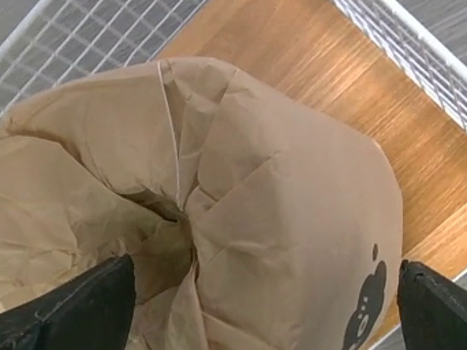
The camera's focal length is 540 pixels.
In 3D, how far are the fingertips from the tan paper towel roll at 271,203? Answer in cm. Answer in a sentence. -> The gap between the jaw tips and the tan paper towel roll at 271,203 is about 2.9cm.
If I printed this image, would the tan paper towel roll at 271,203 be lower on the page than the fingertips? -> No.
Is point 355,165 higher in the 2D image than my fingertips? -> Yes.
